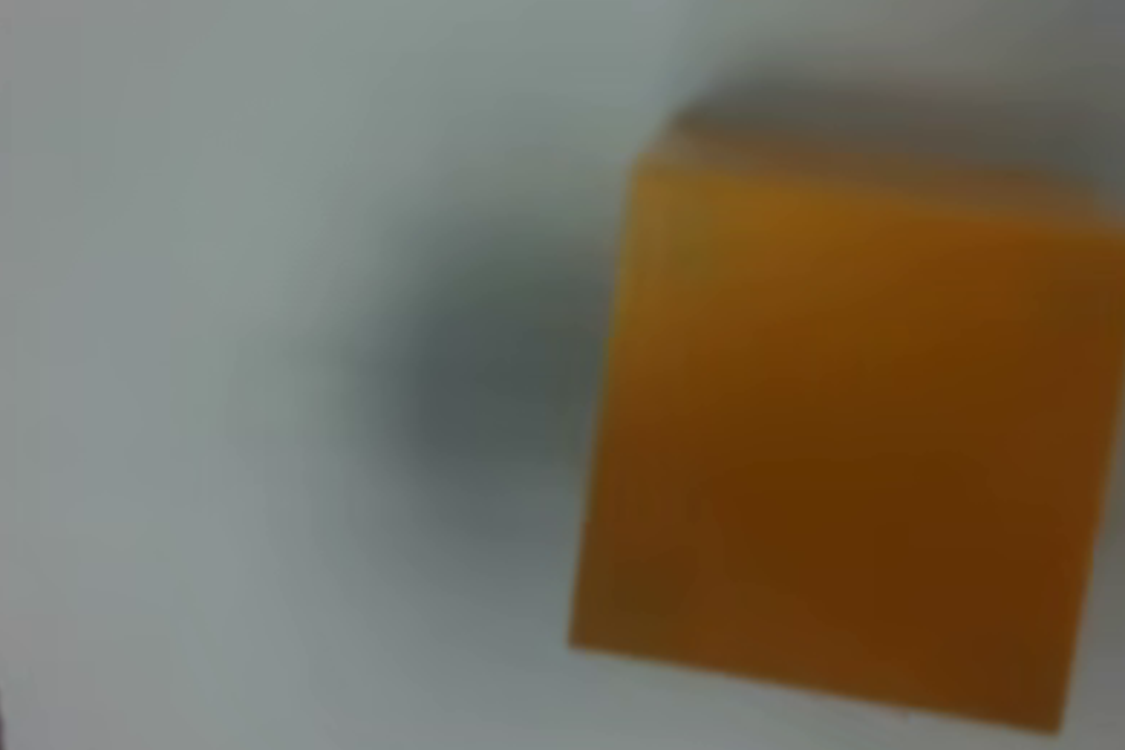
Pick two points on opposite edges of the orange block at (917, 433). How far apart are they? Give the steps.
Real size ≈ 3.7 cm
Edges: (608, 379), (1105, 466)
Apparent size = √((1105 − 608)² + (466 − 379)²) = 505 px
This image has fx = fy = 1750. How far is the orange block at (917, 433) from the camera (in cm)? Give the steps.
Depth = focal length × real size / apparent size = 1750 × 3.7 / 505 = 12.8 cm
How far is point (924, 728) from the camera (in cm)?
17.3
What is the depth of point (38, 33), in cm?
17.2
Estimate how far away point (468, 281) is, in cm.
17.2
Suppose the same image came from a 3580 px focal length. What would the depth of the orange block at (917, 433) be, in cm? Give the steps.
Depth = focal length × real size / apparent size = 3580 × 3.7 / 505 = 26.2 cm
